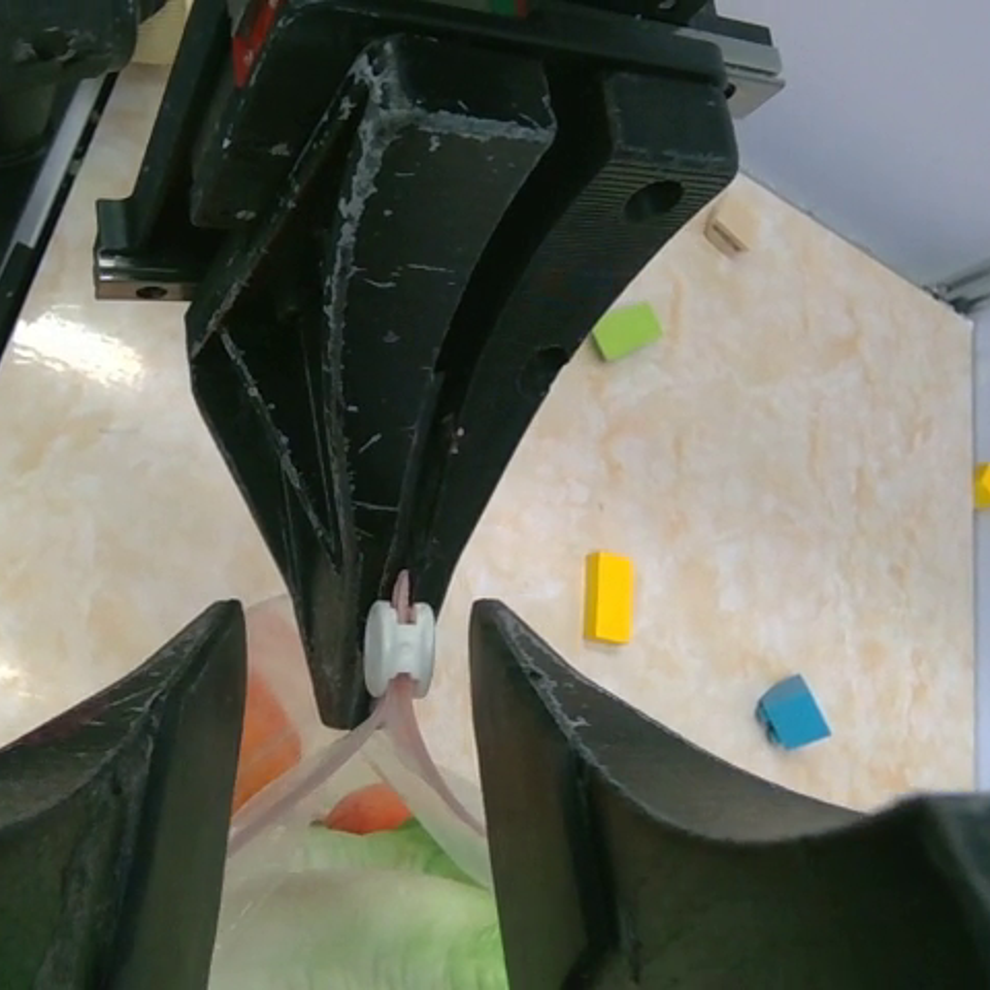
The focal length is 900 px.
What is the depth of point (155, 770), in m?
0.09
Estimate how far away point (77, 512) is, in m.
0.40
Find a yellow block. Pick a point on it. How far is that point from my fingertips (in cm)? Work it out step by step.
Where the fingertips would meet: pixel (358, 624), depth ≈ 14.9 cm
Yellow block: pixel (609, 568), depth ≈ 51.7 cm
Forward = object depth − fingertip depth = 51.7 − 14.9 = 36.8 cm
Right of the fingertips ≈ 13.6 cm
Down from the fingertips ≈ 1.8 cm
Straight-line distance = √(forward² + right² + down²) = √(36.8² + 13.6² + 1.8²) = 39.3 cm
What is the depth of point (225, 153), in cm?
11.6
